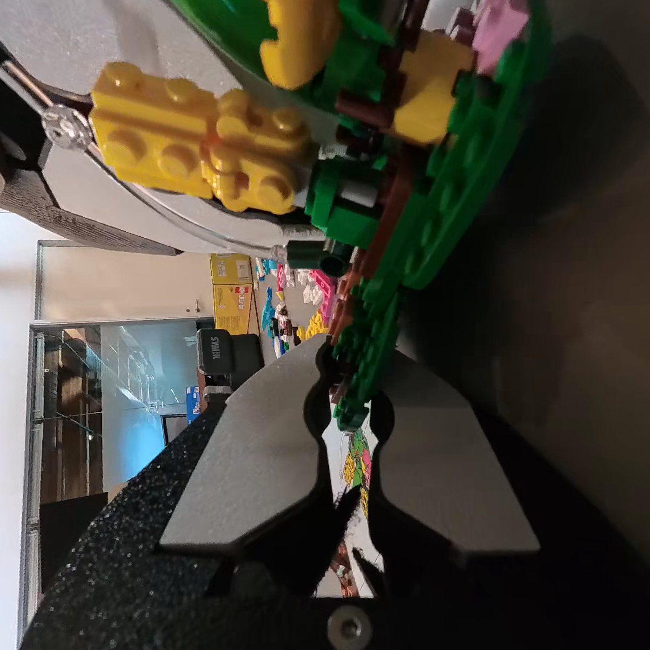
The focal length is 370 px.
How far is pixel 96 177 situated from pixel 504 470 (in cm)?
13.1

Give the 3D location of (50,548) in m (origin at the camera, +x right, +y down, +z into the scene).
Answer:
(-0.945, 0.784, 1.266)

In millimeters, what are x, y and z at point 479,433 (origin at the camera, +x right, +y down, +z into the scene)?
(36, 26, 82)

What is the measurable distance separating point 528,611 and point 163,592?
5.4cm

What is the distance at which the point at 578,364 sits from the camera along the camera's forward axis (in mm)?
71

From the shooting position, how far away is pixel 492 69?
0.060 metres

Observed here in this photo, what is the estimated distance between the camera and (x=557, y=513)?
0.206 ft

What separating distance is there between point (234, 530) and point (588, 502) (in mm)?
69

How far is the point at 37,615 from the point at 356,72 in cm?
9.2

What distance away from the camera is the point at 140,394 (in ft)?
12.688

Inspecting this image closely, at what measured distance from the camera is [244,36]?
2.59 inches

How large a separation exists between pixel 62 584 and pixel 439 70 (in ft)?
0.320

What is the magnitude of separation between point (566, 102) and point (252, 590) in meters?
0.102

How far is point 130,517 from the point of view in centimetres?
6.6

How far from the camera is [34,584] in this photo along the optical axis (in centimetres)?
302.2

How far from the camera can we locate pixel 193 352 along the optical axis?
4.176 m

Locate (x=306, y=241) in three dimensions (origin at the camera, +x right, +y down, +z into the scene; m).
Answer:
(-0.004, -0.021, 0.106)

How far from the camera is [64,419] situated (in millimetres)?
3609
